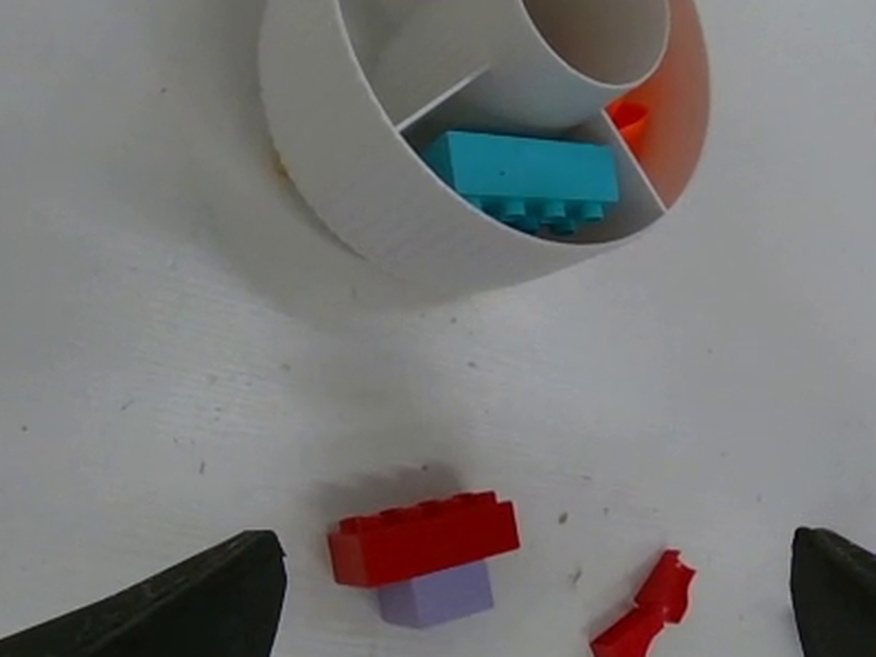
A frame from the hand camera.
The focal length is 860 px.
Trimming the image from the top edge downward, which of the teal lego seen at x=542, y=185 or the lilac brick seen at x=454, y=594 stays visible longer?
the lilac brick
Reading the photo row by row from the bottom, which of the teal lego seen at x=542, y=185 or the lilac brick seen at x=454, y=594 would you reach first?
the lilac brick
